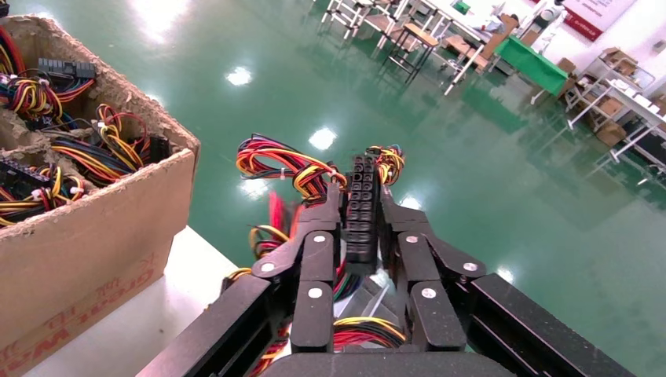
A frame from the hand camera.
pixel <476, 195> or pixel <172, 45> farther away: Pixel <476, 195>
pixel <172, 45> / pixel <254, 89> distance: 0.64 m
camera depth of pixel <431, 173>: 2.77 m
pixel <431, 173> / pixel <354, 100> distance: 0.94 m
nearer the camera, pixel <254, 89> or pixel <60, 244>: Pixel <60, 244>
pixel <208, 123> distance to camera: 2.08 m
